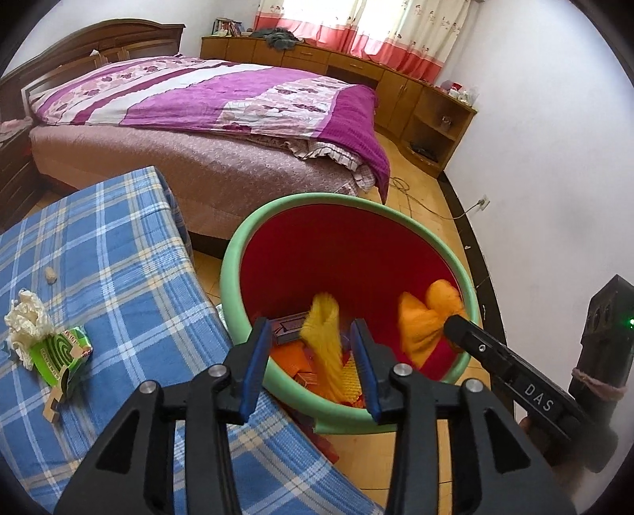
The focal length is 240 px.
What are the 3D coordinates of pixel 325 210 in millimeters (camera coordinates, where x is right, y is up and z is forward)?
(14, 60, 282)

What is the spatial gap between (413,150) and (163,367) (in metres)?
2.534

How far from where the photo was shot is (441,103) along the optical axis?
1.765 m

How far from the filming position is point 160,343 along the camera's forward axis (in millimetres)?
153

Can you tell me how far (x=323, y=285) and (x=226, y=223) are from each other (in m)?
0.414

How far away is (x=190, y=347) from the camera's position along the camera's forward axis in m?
0.160

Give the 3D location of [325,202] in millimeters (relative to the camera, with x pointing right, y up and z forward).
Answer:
(13, 69, 277)

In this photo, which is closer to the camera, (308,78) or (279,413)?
(279,413)

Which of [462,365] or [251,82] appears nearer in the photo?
[462,365]

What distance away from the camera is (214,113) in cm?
55.6

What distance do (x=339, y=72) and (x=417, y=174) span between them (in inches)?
58.88

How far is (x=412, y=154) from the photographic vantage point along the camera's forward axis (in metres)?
2.052

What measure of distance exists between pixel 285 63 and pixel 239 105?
7.841ft

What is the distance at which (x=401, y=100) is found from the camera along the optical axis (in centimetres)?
204.6

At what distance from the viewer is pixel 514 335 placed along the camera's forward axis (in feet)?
2.582

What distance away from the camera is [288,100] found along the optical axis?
78.1 cm

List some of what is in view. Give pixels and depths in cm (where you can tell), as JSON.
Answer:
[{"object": "purple quilt", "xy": [206, 95]}, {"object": "crumpled white tissue", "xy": [26, 317]}, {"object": "blue plaid table", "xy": [119, 254], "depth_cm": 18.8}, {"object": "green wrapper", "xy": [60, 353]}]

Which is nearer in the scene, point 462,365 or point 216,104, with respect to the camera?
point 462,365
